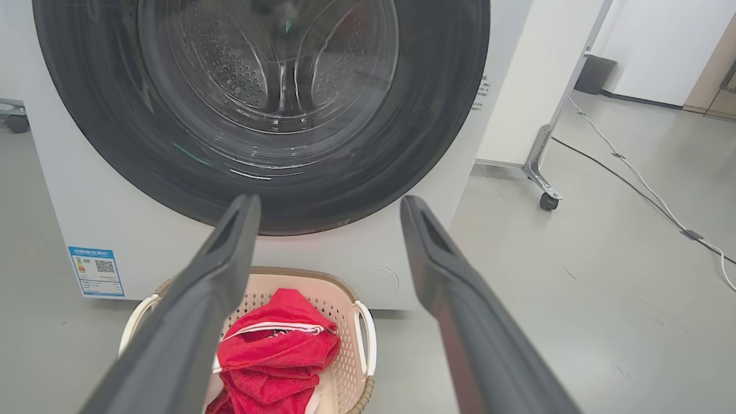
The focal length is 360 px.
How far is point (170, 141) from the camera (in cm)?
43.5
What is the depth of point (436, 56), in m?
0.390
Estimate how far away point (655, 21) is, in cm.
225.4
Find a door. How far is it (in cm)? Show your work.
Location: (81, 73)
Edges: (46, 64), (484, 64)
Apparent size = 484 - 46 = 438 px
Real size ≈ 47.2 cm
Distance = focal length · real size / apparent size = 360 · 47.2 / 438 = 38.8 cm
